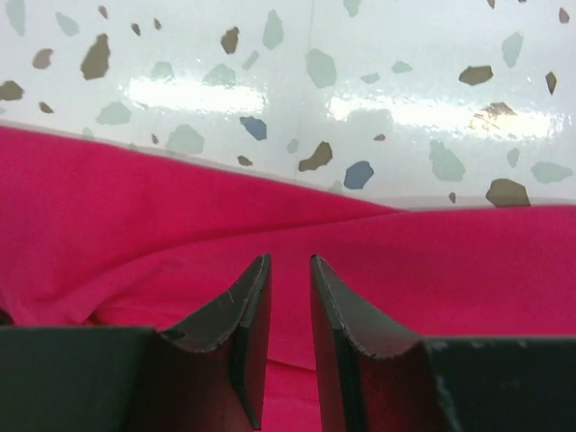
Q: How much distance separates the camera from the spot at (133, 151)?
A: Depth: 20.1 centimetres.
Q: Camera distance of the spot at (173, 87)?
A: 19.5 centimetres from the camera.
Q: Depth reading at the spot at (182, 253)?
A: Its depth is about 20.5 centimetres.
Q: Work out how far the spot at (446, 135) is from the camera's viewpoint.
A: Roughly 17.6 centimetres.
Q: I'm trying to figure out if the spot at (433, 153) or the spot at (283, 384) is closer to the camera. Which?
A: The spot at (433, 153) is closer.
Q: Report the depth value at the spot at (424, 412).
A: About 4.0 centimetres from the camera.
